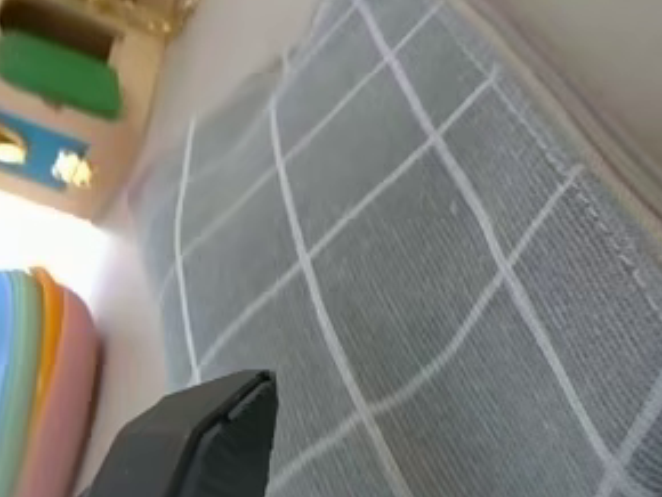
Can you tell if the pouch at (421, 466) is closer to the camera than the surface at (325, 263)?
Yes

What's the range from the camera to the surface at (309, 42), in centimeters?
25.6 centimeters or so.

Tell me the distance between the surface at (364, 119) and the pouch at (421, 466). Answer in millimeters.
Roughly 91 millimeters.

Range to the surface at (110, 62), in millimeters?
It's about 591 millimeters away.

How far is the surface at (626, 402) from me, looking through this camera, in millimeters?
Close to 102 millimeters.

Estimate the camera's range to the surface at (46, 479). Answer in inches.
It's about 16.1 inches away.

